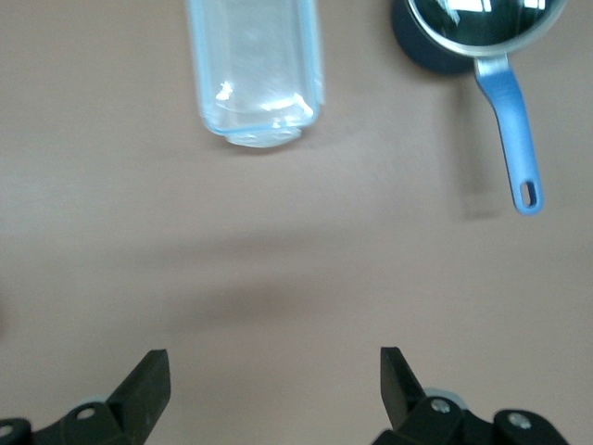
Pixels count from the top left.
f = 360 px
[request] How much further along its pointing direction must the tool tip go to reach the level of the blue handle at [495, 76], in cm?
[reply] I'd say 24.5 cm.
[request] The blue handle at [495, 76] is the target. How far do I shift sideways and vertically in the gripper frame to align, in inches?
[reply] Shift 8.9 in to the right and 7.6 in up.
